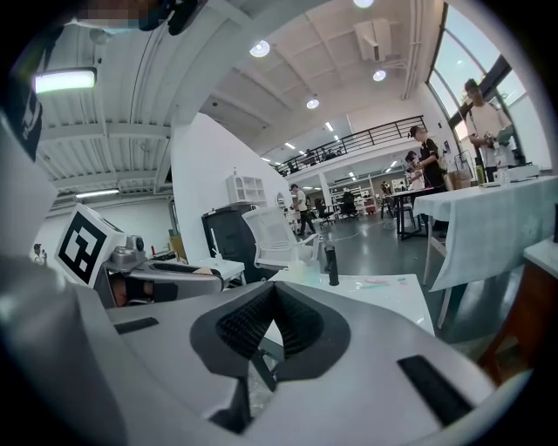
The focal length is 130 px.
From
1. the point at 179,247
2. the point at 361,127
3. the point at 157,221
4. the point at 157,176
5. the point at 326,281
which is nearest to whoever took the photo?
the point at 326,281

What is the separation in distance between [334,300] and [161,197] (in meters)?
5.276

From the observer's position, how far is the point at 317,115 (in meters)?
4.731

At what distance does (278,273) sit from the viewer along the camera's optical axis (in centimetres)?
74.6

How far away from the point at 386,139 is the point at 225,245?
6.393 m

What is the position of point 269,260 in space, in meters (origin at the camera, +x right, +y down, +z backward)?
(-0.059, 0.370, -1.107)

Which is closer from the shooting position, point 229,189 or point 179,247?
point 179,247

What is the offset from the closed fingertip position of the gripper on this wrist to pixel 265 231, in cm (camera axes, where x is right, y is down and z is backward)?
(-8.7, 6.4, -99.6)

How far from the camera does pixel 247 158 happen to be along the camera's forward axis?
3.468 metres

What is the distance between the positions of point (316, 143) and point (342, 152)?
132.6 centimetres

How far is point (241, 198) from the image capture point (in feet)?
9.288

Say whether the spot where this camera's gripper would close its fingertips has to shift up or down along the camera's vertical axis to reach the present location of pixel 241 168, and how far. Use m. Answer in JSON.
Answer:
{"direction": "up", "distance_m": 1.314}

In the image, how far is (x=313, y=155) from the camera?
18.870 ft

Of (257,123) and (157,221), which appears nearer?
(157,221)

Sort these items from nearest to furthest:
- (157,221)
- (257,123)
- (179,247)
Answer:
(179,247) < (157,221) < (257,123)

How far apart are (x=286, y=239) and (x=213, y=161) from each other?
2.544 m

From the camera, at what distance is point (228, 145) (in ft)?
9.882

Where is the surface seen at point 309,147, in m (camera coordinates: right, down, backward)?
(1.658, -3.480, -6.004)

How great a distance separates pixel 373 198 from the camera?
4481 millimetres

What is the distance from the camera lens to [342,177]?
5660 millimetres

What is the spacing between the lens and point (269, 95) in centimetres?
418.3

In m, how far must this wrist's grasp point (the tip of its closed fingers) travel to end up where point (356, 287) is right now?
0.532

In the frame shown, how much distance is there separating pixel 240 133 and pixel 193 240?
5.973 m

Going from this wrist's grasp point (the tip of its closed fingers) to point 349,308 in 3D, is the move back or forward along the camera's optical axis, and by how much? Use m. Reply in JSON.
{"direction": "back", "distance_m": 0.051}

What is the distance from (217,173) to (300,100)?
5.254 m

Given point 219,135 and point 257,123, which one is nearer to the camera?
point 219,135

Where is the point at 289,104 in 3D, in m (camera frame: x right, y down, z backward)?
(0.590, -5.041, -4.764)
